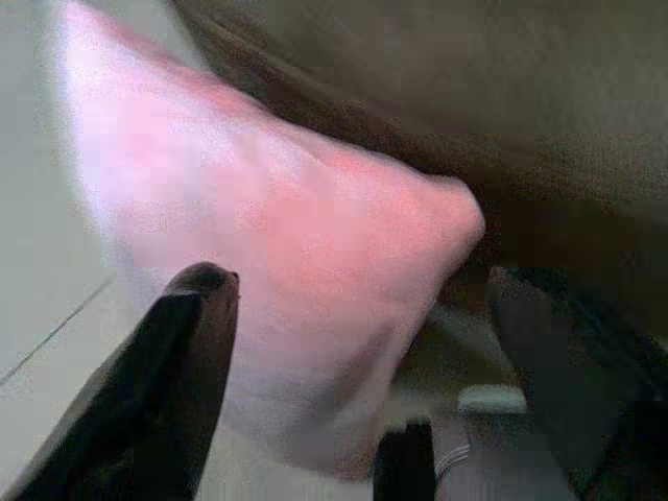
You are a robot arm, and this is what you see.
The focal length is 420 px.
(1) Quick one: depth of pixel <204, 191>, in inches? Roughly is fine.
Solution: 6 inches.
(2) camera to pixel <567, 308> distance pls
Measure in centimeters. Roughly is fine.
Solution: 7 centimeters.
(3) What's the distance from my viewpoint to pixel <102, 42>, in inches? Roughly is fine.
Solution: 9 inches.
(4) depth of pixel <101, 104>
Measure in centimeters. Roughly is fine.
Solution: 21 centimeters.
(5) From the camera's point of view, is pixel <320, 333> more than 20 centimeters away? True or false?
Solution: False.
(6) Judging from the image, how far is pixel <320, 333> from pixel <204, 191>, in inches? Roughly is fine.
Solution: 3 inches.
